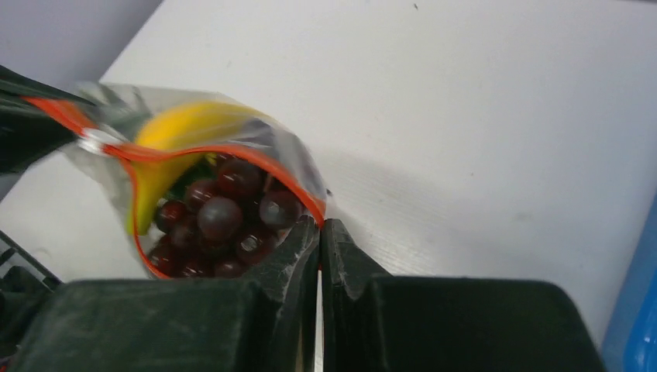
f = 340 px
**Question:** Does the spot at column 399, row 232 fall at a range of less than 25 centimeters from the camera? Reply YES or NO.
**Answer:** NO

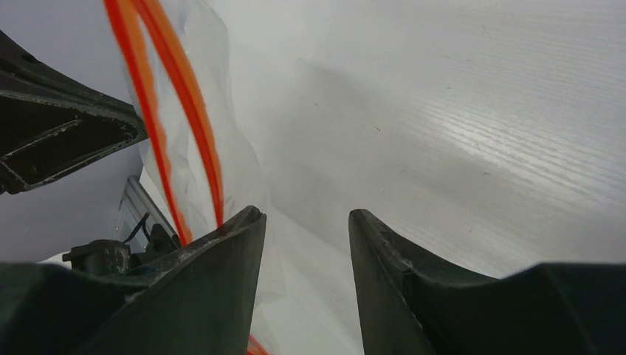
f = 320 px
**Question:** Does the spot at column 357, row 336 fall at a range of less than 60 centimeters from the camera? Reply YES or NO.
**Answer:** YES

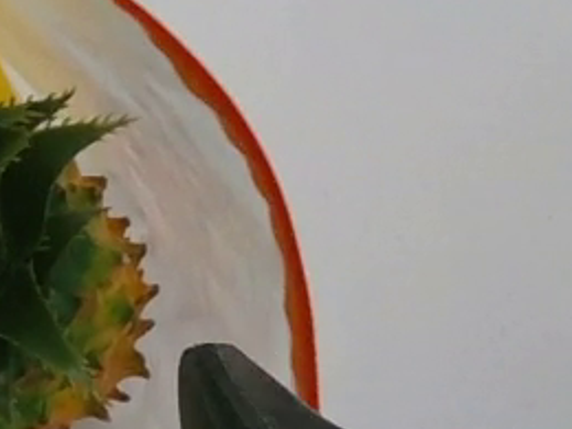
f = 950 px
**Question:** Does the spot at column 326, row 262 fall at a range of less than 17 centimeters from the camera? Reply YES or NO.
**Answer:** NO

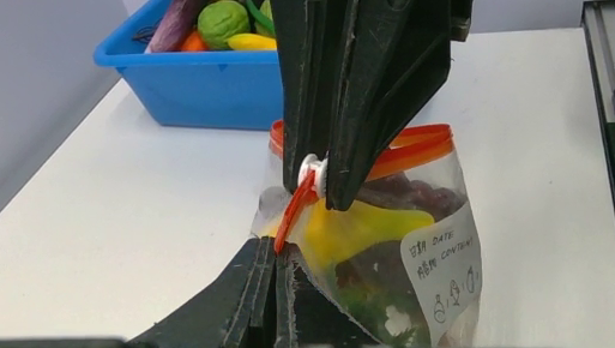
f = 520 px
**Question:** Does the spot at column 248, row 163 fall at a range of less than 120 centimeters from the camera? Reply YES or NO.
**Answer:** YES

